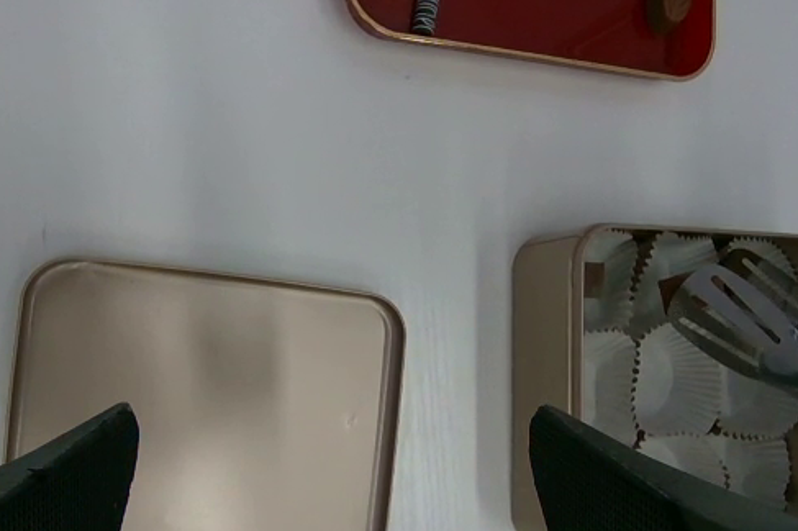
Which side of centre would the smooth tan lid seen at <259, 385> appear on in a copy of this photo wrongly mirrored left-to-right once, right or left?
=> right
Pushing it away from the image centre, which direction does the glossy red tray seen at <572, 13> go: left or right?
=> right
